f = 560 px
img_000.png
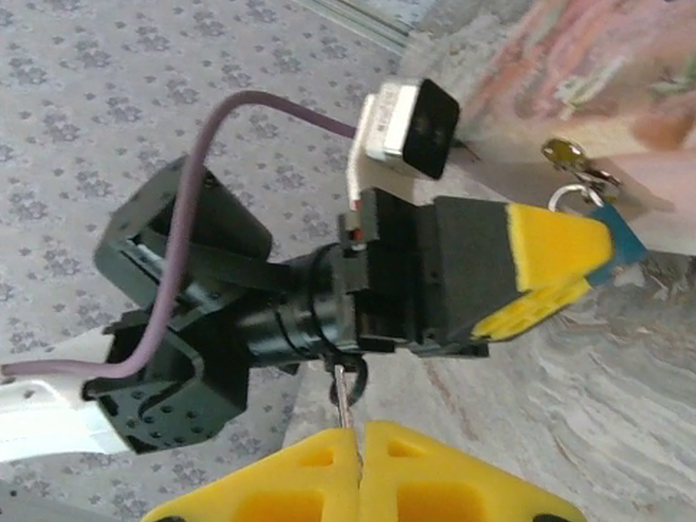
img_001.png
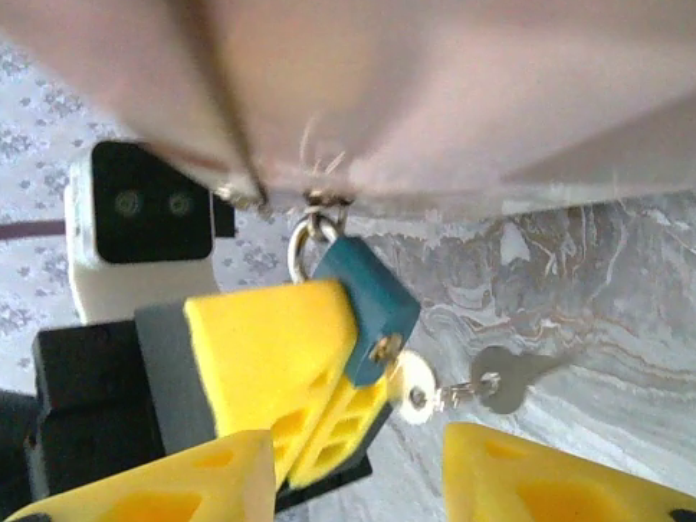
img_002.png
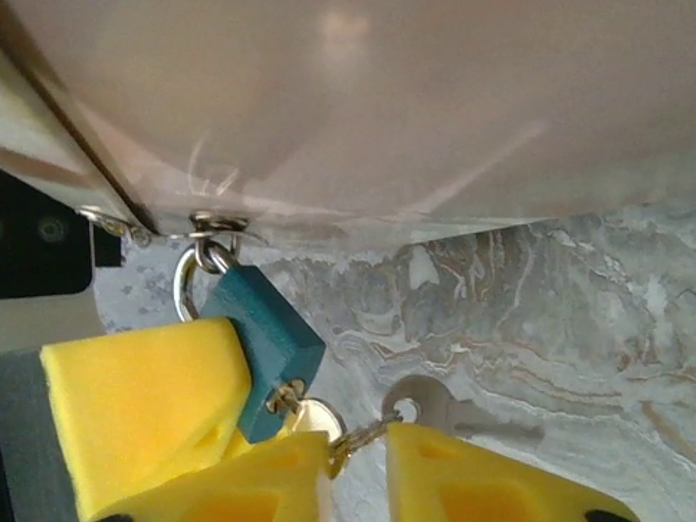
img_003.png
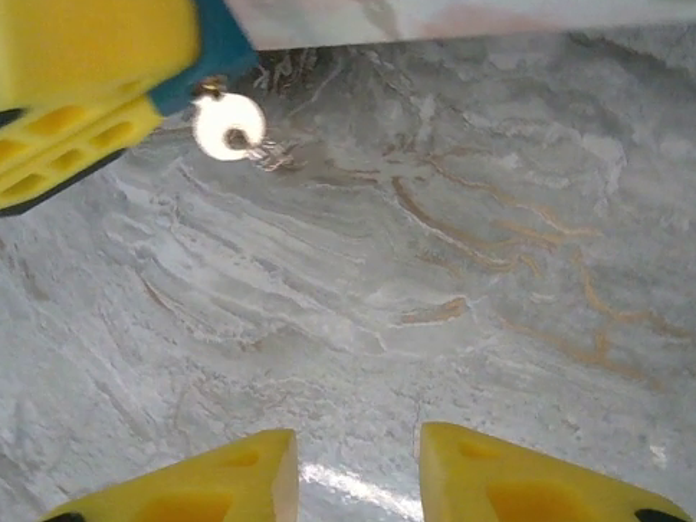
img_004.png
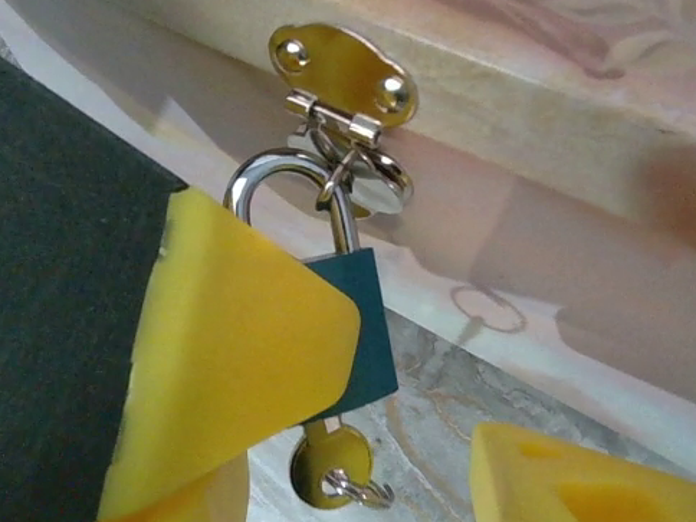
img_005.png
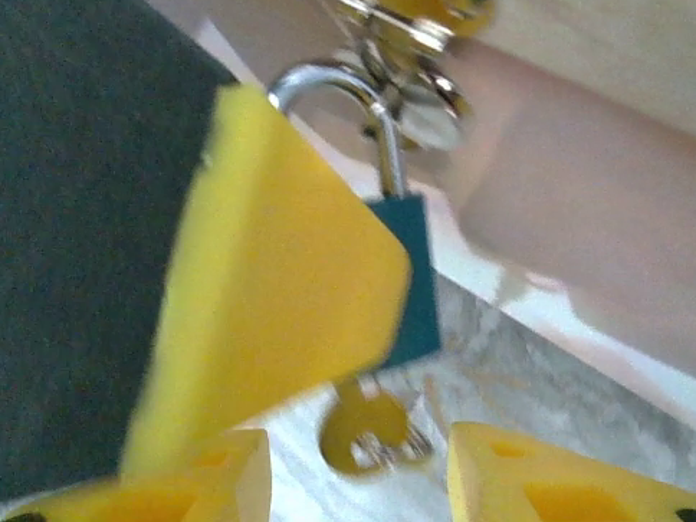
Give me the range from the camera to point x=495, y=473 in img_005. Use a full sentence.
The camera sees point x=495, y=473 in img_005 at a depth of 3 inches.
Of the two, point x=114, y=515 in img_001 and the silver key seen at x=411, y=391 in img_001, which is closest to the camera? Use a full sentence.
Comparing point x=114, y=515 in img_001 and the silver key seen at x=411, y=391 in img_001, the smaller distance from the camera belongs to point x=114, y=515 in img_001.
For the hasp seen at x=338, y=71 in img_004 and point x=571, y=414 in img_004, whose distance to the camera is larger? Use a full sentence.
In terms of distance to the camera, between the hasp seen at x=338, y=71 in img_004 and point x=571, y=414 in img_004 the larger belongs to point x=571, y=414 in img_004.
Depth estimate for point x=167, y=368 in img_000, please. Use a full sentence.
Measured from the camera, point x=167, y=368 in img_000 is 10 inches away.
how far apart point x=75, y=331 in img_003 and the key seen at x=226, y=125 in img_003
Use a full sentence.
The direct distance between point x=75, y=331 in img_003 and the key seen at x=226, y=125 in img_003 works out to 9 inches.
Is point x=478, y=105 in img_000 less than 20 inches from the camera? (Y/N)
Y
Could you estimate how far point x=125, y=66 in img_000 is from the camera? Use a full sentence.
The distance from the camera to point x=125, y=66 in img_000 is 31 inches.
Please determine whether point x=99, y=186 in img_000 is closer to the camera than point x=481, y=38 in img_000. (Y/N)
N
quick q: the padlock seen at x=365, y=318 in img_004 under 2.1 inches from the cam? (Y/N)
N
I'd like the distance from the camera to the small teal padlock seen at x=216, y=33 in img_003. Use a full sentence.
The camera is separated from the small teal padlock seen at x=216, y=33 in img_003 by 4 inches.
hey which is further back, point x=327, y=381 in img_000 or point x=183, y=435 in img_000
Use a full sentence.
From the camera's viewpoint, the farther of point x=327, y=381 in img_000 and point x=183, y=435 in img_000 is point x=327, y=381 in img_000.
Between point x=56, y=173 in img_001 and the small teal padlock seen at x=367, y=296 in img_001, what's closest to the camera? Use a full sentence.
Measured from the camera, the closer of point x=56, y=173 in img_001 and the small teal padlock seen at x=367, y=296 in img_001 is the small teal padlock seen at x=367, y=296 in img_001.
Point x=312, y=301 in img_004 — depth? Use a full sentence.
Point x=312, y=301 in img_004 appears at a camera distance of 3 inches.
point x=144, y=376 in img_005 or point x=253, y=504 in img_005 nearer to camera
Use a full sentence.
Depth-wise, of point x=144, y=376 in img_005 and point x=253, y=504 in img_005, the nearer is point x=144, y=376 in img_005.
